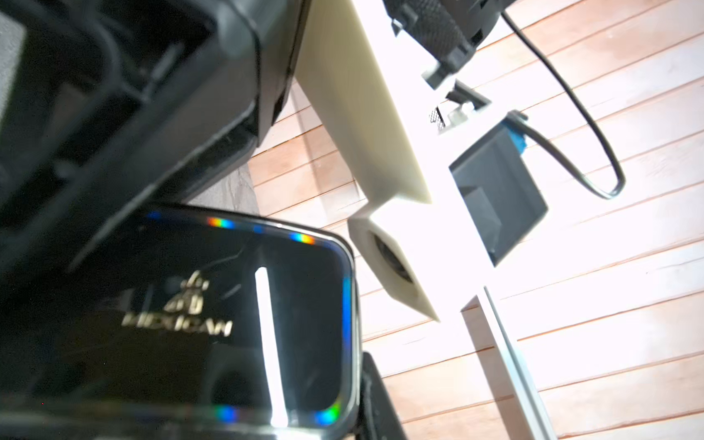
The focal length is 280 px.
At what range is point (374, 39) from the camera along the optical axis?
63 mm

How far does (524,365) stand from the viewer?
46.9 cm

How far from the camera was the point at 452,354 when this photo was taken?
1.703 feet

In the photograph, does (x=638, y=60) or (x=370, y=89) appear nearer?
(x=370, y=89)

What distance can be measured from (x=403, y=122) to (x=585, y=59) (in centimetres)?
70.5

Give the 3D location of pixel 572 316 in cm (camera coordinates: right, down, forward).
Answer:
(36.5, 14.8, 49.8)

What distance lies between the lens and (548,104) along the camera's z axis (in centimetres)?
56.0

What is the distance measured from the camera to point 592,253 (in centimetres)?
50.8

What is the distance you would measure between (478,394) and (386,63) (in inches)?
22.60

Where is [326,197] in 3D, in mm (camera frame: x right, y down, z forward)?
(-59, -46, 605)

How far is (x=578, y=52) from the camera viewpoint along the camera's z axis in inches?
22.21

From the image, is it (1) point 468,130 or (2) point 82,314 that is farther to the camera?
(1) point 468,130

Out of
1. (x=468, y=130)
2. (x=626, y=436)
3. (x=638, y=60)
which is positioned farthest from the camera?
(x=638, y=60)

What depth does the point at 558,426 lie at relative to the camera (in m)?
0.48

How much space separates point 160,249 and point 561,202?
0.63 m

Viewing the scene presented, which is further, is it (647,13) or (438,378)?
(647,13)

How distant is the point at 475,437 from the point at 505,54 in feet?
2.21

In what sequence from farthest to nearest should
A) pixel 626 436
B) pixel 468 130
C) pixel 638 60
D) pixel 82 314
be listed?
pixel 638 60
pixel 626 436
pixel 468 130
pixel 82 314

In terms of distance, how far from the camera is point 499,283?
52.9 centimetres

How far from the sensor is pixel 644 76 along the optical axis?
1.755 ft

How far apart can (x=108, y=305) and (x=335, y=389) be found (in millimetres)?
57

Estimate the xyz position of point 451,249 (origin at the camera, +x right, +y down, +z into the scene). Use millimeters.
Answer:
(26, 7, 76)

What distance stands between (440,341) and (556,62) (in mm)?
551
